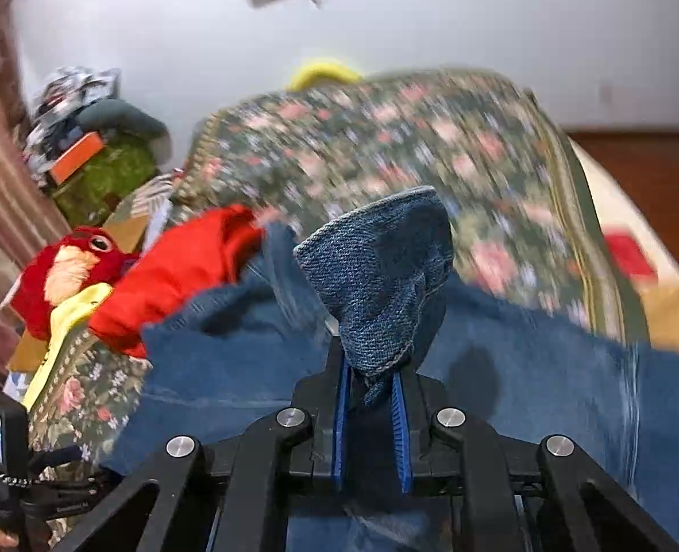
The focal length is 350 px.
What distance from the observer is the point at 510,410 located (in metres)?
0.217

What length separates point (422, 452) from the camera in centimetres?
6.8

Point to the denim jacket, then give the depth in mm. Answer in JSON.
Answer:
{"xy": [380, 278], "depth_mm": 93}

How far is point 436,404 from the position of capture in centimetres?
8.3

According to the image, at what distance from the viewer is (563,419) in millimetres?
196

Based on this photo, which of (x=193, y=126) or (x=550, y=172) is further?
(x=193, y=126)

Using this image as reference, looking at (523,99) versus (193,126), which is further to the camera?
(193,126)

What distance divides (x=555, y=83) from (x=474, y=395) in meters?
1.495

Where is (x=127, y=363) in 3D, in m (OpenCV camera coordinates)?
(-0.296, 0.124, 0.420)

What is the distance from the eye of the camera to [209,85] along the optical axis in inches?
53.16

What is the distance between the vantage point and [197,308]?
1.175 ft

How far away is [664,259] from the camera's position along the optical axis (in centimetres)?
30.5

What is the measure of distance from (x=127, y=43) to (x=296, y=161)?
1404 millimetres

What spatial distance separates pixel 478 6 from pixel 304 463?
1.469 m

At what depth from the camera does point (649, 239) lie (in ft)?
1.089

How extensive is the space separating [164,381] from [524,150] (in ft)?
1.906

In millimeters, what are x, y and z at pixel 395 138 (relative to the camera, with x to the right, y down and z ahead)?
(86, -215, 522)

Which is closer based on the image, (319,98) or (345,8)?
(319,98)
